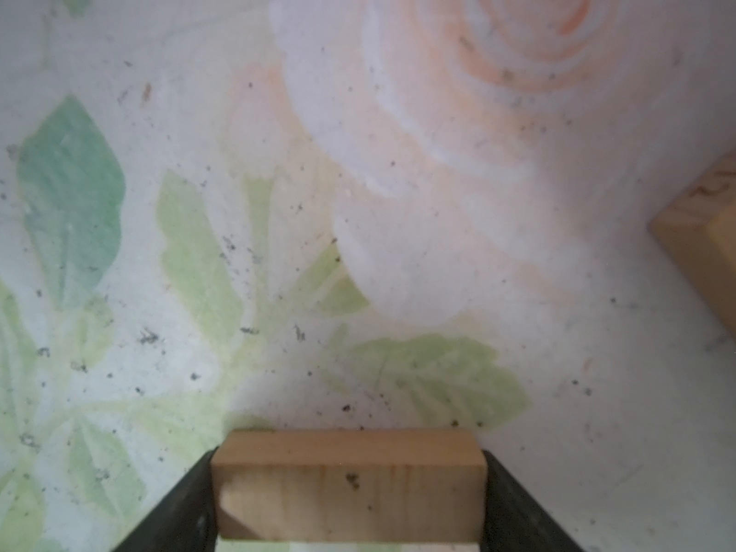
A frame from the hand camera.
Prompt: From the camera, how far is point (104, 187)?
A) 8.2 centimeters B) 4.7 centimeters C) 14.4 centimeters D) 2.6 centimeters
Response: A

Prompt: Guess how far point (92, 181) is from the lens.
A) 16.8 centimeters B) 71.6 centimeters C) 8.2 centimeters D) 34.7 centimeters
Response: C

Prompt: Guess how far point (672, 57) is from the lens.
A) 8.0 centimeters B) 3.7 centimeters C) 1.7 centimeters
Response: A

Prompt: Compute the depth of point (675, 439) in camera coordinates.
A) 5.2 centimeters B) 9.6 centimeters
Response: B

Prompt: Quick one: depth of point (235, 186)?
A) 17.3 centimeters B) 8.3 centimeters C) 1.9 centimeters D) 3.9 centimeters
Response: B

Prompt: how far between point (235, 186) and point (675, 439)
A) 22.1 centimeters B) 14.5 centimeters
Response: B

